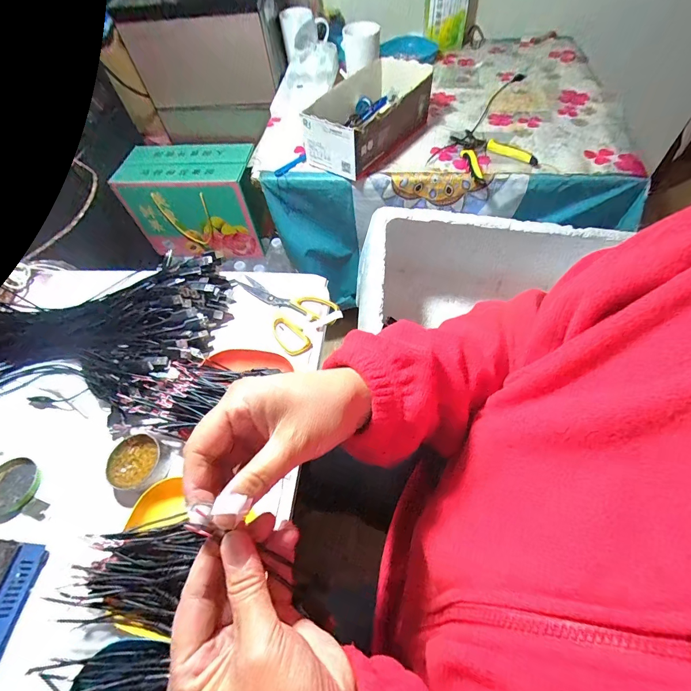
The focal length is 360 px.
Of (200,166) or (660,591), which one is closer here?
(660,591)

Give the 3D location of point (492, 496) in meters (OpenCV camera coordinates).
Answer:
(0.100, 0.102, 0.245)

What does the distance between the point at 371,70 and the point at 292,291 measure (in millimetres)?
510

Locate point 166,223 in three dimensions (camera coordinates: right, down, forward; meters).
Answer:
(-0.463, -0.316, 0.929)

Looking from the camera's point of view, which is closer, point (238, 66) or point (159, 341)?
point (159, 341)

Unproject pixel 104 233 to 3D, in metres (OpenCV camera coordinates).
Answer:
(-0.614, -0.285, 0.916)

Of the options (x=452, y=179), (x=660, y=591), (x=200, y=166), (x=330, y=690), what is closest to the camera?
(x=660, y=591)

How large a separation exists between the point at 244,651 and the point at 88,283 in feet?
2.134

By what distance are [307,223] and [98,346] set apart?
1.550 feet

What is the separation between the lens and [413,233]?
0.658 metres

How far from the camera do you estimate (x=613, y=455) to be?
195 mm

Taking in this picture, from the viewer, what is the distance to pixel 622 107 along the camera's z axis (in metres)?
0.770

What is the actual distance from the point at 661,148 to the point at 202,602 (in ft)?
5.313

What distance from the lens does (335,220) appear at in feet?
2.536

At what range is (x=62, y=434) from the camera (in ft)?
1.556

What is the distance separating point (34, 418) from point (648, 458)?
65.3 cm

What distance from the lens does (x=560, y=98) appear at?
2.476 feet

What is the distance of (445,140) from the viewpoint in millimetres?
705

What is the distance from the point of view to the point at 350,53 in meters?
0.766

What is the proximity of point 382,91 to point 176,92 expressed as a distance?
0.498 meters

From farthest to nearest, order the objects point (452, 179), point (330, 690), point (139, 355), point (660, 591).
1. point (452, 179)
2. point (139, 355)
3. point (330, 690)
4. point (660, 591)

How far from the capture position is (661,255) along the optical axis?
20.9 centimetres

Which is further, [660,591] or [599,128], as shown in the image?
[599,128]
